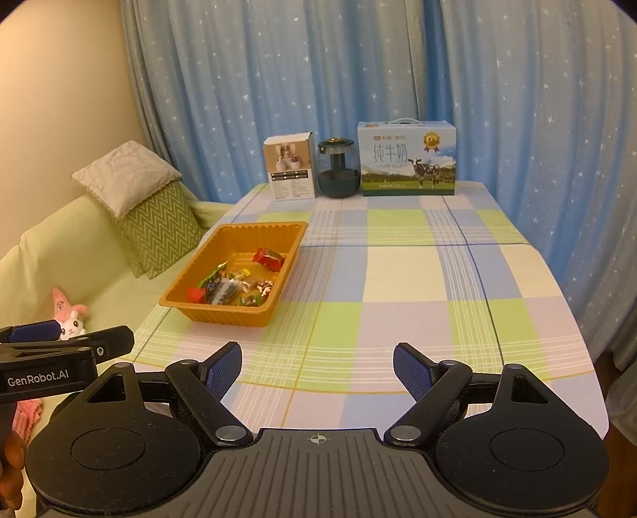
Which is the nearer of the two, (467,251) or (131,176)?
(467,251)

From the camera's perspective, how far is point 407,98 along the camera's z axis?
0.79m

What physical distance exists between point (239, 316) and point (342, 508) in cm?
43.7

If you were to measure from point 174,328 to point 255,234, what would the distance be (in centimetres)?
26.8

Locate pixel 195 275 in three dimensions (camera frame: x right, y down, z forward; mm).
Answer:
(-238, 0, 554)

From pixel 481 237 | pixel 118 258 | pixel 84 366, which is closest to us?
pixel 84 366

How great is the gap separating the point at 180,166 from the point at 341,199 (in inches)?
45.75

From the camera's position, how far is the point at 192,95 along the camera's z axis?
1202 mm

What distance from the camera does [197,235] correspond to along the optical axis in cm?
142.0

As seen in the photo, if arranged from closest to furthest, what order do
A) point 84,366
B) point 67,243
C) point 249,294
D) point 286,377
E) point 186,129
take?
point 84,366
point 286,377
point 249,294
point 67,243
point 186,129

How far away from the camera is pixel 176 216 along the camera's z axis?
4.360ft

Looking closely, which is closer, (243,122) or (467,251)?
(467,251)

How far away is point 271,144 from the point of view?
78.8 centimetres

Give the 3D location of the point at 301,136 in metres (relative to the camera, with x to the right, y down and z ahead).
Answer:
(-0.044, -0.405, 0.803)

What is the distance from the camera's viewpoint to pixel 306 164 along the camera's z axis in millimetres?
814

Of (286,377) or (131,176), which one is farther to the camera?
(131,176)

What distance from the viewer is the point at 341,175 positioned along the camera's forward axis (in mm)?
827

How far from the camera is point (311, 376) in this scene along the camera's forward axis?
39.7 cm

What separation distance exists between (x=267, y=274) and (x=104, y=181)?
43.26 inches

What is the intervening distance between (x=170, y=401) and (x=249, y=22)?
53.34 inches

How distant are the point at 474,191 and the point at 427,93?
34.8 centimetres

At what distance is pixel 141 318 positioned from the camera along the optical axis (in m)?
1.04

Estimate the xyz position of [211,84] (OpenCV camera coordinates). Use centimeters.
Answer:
(-50.9, -92.4, 116.1)
